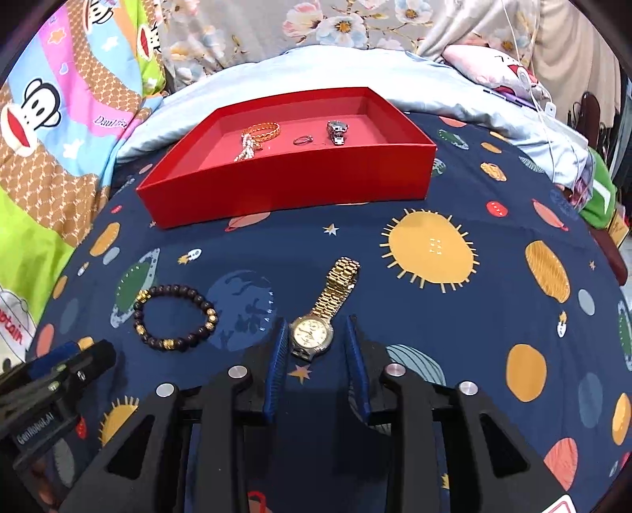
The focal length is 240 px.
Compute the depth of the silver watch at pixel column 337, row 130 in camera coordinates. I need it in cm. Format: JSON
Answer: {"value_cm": 25.4}
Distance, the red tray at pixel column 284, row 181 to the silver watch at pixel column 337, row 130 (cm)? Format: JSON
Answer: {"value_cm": 14.0}
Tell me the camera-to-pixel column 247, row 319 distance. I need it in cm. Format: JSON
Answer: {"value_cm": 13.6}
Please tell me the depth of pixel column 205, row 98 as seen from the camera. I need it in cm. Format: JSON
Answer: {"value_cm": 43.8}
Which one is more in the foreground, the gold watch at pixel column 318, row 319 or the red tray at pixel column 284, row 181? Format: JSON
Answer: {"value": "gold watch"}
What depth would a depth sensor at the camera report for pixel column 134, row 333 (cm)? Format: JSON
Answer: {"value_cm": 13.3}
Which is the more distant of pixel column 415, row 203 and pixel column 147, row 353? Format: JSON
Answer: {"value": "pixel column 415, row 203"}
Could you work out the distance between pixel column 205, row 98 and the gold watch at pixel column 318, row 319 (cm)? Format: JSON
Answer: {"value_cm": 59.2}
